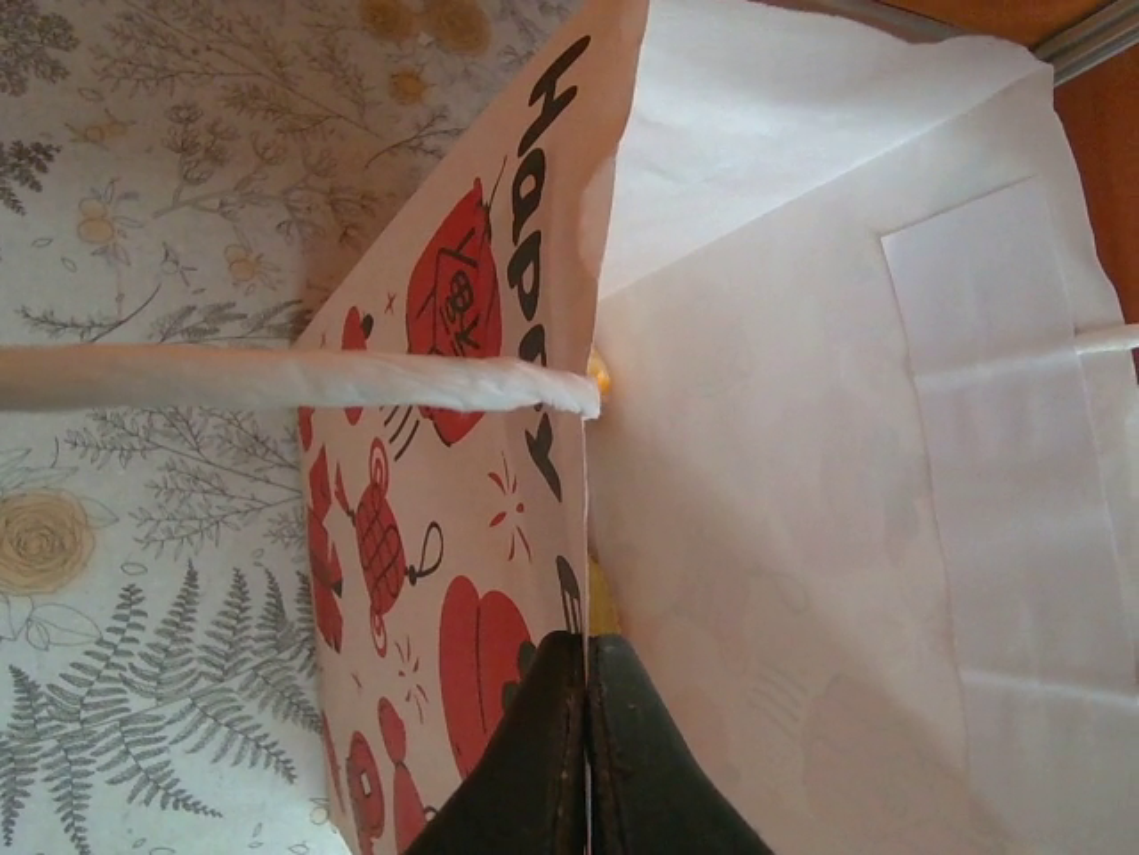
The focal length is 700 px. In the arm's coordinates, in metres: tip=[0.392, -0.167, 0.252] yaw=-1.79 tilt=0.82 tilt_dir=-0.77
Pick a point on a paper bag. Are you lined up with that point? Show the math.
Paper bag: at (860, 488)
Spot straight below the gripper: (451, 635)
Gap right in the picture ≈ 0.114 m
Gap up in the picture ≈ 0.035 m
Picture right, in the arm's axes = (cos(yaw), sin(yaw)) = (cos(-1.79), sin(-1.79)) = (-0.217, -0.976)
Picture up, in the arm's axes = (-sin(yaw), cos(yaw)) = (0.976, -0.217)
Move = gap right * picture right + gap up * picture up = 0.114 * (-0.217, -0.976) + 0.035 * (0.976, -0.217) = (0.009, -0.119) m
New position = tip + move = (0.392, -0.167) + (0.009, -0.119) = (0.401, -0.286) m
Distance to move = sqrt(0.009^2 + (-0.119)^2) = 0.119 m
Lined up (within 0.02 m)? 0.119 >= 0.02, so no
